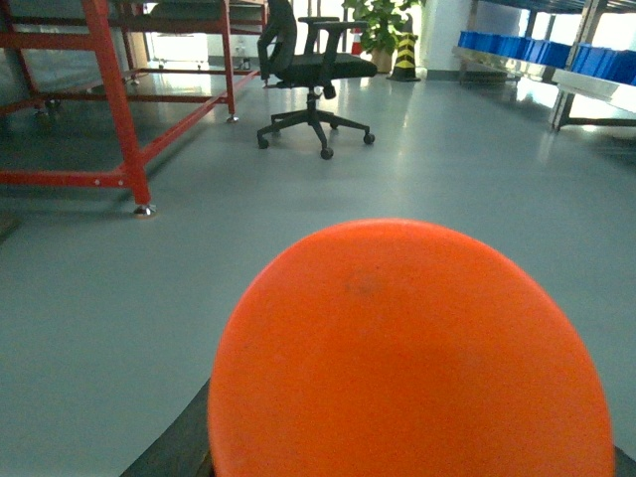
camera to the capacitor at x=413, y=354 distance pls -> 2.7 in
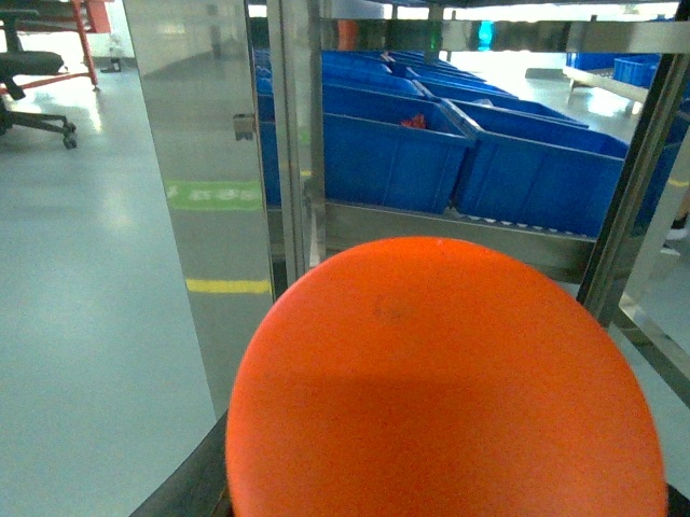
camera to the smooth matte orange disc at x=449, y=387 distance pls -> 2.7 in
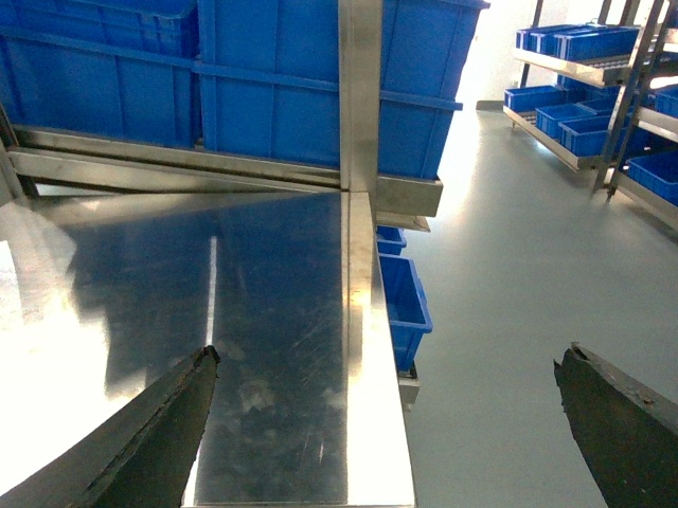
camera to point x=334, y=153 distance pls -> 31.4 in
